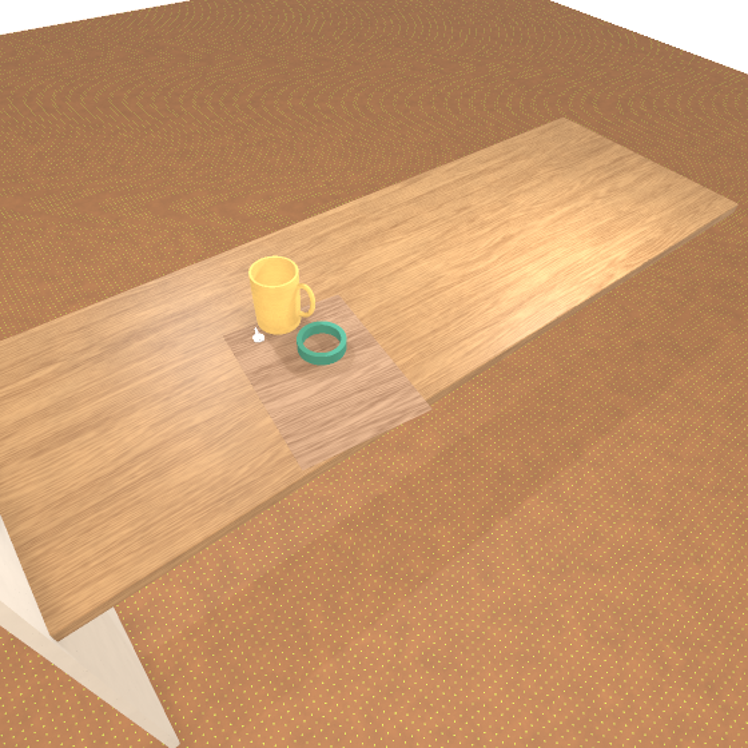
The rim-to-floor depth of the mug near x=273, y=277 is 12.2 cm.
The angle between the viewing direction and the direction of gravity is 41°.
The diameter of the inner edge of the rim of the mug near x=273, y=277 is 8.5 cm.
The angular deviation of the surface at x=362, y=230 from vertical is 90°.
